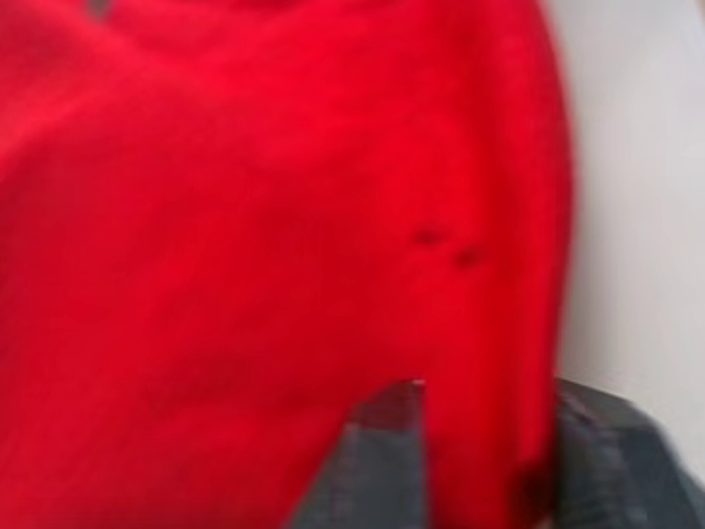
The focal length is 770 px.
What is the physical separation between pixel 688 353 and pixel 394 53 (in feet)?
0.26

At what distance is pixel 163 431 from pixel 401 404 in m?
0.04

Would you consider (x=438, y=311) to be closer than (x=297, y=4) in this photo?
Yes

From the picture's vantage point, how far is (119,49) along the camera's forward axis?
0.525 ft

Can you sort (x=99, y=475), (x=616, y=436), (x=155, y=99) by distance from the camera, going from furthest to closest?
(x=155, y=99) > (x=99, y=475) > (x=616, y=436)

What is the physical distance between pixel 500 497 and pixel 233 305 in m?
0.05

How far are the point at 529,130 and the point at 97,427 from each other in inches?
3.00

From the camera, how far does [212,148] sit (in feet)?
0.44

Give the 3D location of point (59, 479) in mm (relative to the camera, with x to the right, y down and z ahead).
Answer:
(-39, 29, 102)

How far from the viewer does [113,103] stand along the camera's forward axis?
0.477 feet

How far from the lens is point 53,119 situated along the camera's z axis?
0.14 meters

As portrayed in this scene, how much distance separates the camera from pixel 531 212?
0.11m

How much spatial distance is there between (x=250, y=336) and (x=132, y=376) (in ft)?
0.06

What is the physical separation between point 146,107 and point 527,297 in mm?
81

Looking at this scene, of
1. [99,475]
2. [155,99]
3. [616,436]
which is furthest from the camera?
[155,99]

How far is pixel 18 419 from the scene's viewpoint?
11.0 cm

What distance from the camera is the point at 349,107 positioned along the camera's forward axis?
14.1 centimetres

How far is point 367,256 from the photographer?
0.387 feet

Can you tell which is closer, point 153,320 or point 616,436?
point 616,436

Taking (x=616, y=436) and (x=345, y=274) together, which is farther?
(x=345, y=274)

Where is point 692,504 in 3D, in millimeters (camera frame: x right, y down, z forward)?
(30, 21, 65)

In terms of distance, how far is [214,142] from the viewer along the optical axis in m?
0.14

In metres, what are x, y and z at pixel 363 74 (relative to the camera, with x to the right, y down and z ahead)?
(0.002, -0.035, 0.147)
